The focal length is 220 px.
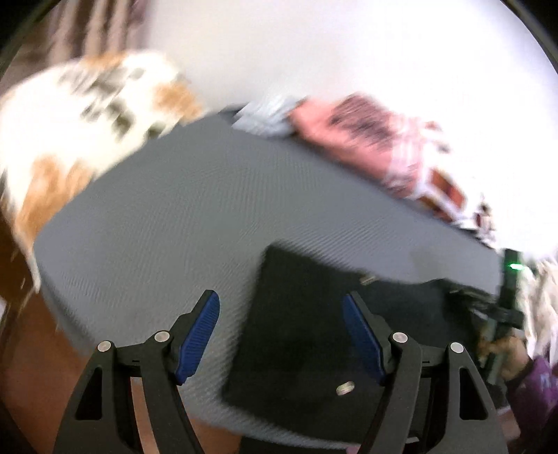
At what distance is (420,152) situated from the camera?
39.4 centimetres

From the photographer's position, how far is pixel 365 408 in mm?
125

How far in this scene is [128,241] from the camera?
18.8 centimetres

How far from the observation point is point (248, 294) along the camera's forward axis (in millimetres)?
195

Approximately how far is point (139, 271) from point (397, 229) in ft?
1.281

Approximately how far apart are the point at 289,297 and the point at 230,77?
67.7 cm

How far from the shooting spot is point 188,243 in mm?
211

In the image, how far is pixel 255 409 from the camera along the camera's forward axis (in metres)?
0.111

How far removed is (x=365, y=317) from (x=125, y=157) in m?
0.393

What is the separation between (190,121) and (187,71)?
337 millimetres

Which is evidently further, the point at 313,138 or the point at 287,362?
the point at 313,138

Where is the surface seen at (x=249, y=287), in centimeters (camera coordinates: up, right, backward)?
(-5.0, -2.9, -19.9)

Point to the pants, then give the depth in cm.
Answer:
(314, 332), 15.1 cm

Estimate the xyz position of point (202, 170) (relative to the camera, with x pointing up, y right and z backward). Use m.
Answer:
(0.097, -0.117, -0.298)

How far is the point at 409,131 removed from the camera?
1.338 ft

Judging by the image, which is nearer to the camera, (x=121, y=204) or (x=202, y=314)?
(x=202, y=314)

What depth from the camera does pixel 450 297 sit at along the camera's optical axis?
0.228m

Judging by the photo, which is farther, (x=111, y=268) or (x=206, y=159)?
(x=206, y=159)
